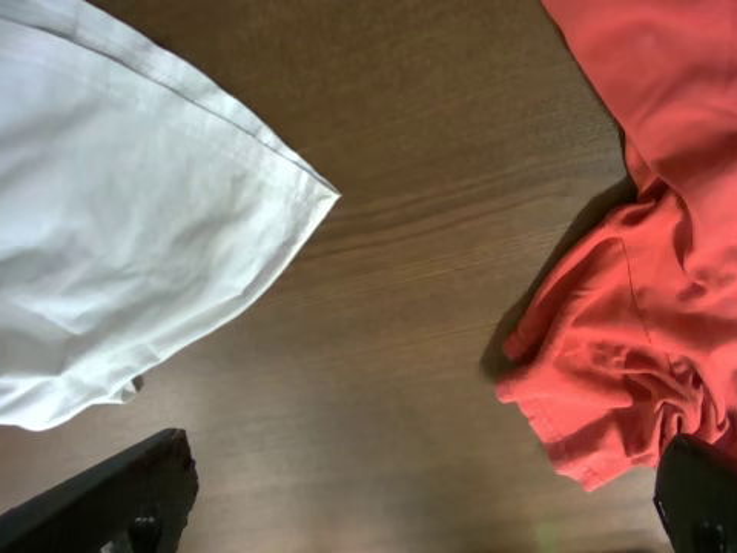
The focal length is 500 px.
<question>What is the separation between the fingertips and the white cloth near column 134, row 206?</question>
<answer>around 31.1 centimetres</answer>
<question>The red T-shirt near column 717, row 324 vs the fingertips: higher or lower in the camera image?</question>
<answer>higher</answer>
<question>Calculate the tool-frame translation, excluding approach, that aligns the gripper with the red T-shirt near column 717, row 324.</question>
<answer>right: 17.6 centimetres; down: 8.1 centimetres</answer>
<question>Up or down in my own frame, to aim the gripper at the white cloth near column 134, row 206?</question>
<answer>down</answer>
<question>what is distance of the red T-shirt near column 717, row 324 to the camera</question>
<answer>around 30.0 centimetres</answer>
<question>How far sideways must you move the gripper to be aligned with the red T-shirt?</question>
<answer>right: 17.6 centimetres</answer>
